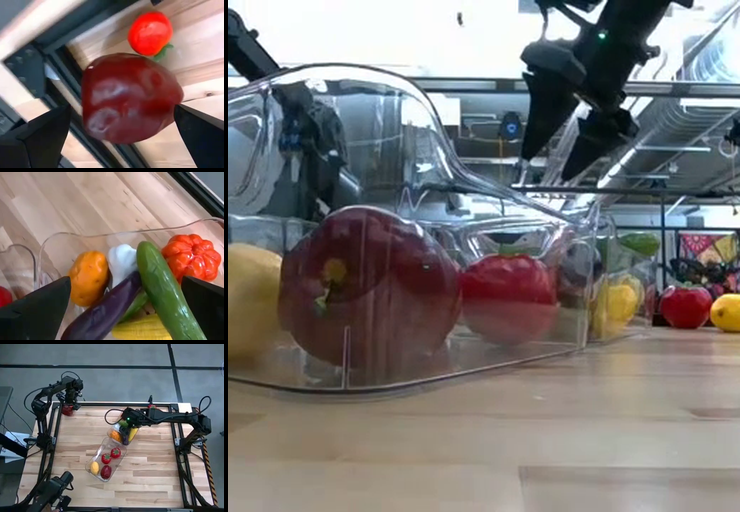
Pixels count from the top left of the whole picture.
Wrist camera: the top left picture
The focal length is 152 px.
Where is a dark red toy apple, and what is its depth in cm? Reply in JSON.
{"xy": [129, 105], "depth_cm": 10.2}
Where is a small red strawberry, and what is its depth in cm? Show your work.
Location: (149, 32)
Edge pixels: (135, 19), (166, 49)
Size in the image = √((166 − 135)² + (49 − 19)²) = 43 px
True size ≈ 3.3 cm
Distance from the camera = focal length × true size / size in the image = 152 × 3.3 / 43 = 11.7 cm
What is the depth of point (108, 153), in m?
0.260
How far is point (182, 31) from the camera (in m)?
0.124
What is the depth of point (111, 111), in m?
0.103
